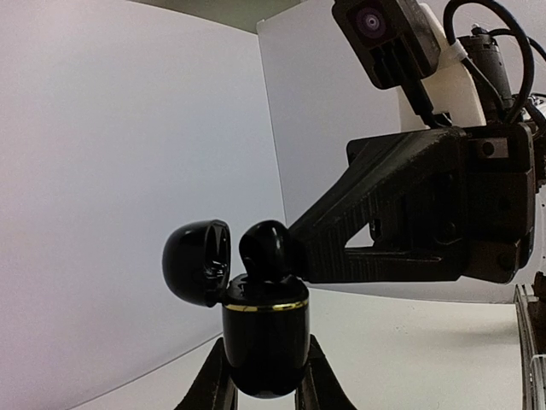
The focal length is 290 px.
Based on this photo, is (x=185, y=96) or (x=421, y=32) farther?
(x=185, y=96)

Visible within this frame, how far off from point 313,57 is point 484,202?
0.869 m

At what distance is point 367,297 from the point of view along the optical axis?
0.796m

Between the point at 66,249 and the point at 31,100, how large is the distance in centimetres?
30.2

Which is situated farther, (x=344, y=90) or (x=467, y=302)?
(x=344, y=90)

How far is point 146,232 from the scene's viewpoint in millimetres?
613

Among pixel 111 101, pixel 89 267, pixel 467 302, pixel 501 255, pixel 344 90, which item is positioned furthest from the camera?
pixel 344 90

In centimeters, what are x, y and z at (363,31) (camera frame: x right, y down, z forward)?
(4.6, -7.8, 11.4)

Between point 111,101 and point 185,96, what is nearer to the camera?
point 111,101

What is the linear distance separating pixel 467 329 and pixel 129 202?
80.8cm

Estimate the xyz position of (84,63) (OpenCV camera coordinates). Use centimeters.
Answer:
(-38.8, -29.4, 49.7)

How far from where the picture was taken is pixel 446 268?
3.86 inches

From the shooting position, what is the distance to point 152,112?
634 millimetres

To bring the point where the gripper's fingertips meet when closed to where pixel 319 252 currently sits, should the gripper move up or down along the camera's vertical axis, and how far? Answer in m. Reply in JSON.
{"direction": "up", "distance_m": 0.037}

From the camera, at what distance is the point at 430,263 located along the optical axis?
3.82 inches

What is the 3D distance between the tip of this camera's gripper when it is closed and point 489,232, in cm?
10.1

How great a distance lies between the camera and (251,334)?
64 millimetres

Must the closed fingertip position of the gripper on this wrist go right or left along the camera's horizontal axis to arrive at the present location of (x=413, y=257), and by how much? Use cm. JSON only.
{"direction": "right", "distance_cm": 5.6}

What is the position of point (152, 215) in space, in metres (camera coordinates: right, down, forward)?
(-0.256, 0.035, 0.628)

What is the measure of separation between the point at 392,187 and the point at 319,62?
0.861 meters

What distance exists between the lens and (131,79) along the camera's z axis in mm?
588

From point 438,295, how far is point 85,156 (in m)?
0.944

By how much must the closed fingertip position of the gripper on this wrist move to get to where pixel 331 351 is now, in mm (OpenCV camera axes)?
(146, 278, 475)

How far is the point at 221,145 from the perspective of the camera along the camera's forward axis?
2.628 ft

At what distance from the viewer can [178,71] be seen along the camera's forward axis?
0.692m

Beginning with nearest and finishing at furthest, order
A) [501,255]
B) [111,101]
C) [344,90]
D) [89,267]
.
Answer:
1. [501,255]
2. [89,267]
3. [111,101]
4. [344,90]

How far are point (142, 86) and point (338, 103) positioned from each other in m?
0.551
